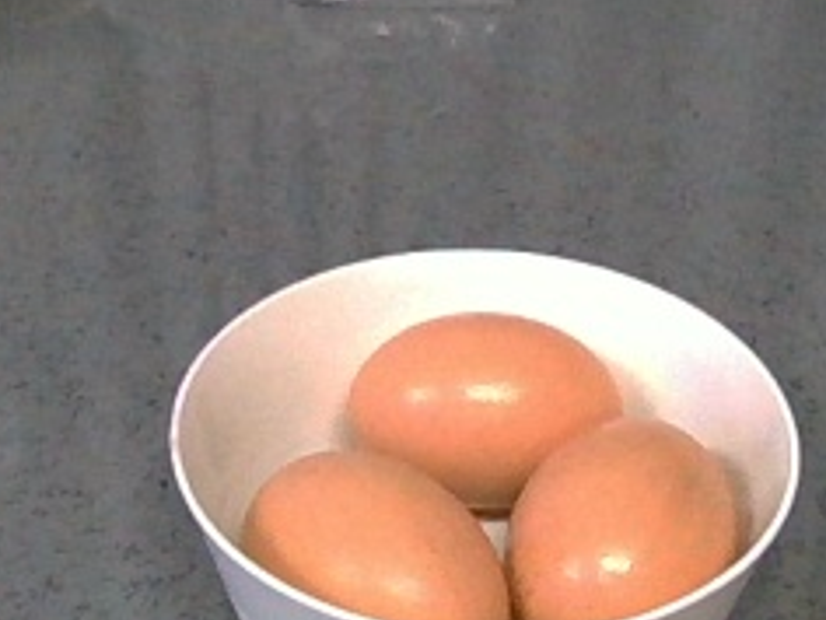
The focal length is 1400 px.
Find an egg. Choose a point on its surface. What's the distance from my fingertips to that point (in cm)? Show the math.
Where the fingertips would meet: at (510, 568), depth ≈ 10.0 cm
Egg: at (628, 520), depth ≈ 24.6 cm
Ahead = object depth - fingertip depth = 24.6 - 10.0 = 14.6 cm
Right of the fingertips ≈ 3.2 cm
Down from the fingertips ≈ 2.4 cm
Total distance = √(ahead² + right² + down²) = √(14.6² + 3.2² + 2.4²) = 15.1 cm
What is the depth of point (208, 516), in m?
0.26
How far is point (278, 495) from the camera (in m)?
0.26
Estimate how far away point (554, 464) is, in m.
0.26
